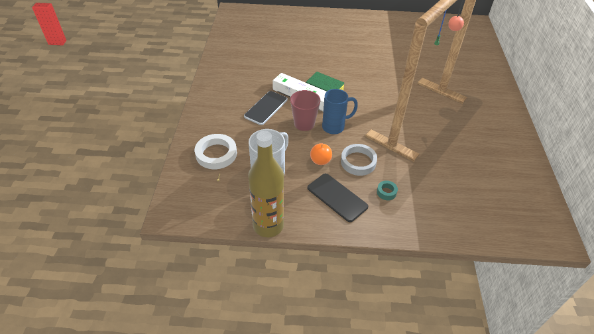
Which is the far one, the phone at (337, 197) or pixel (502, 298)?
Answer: pixel (502, 298)
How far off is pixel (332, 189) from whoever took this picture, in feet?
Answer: 3.9 ft
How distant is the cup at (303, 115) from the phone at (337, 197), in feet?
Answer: 0.9 ft
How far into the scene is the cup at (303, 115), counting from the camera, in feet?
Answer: 4.2 ft
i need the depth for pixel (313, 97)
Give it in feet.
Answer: 4.4 ft
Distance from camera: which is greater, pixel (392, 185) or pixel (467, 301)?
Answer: pixel (467, 301)
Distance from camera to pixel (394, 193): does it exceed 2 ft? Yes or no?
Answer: yes
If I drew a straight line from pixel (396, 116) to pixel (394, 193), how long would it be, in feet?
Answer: 0.7 ft
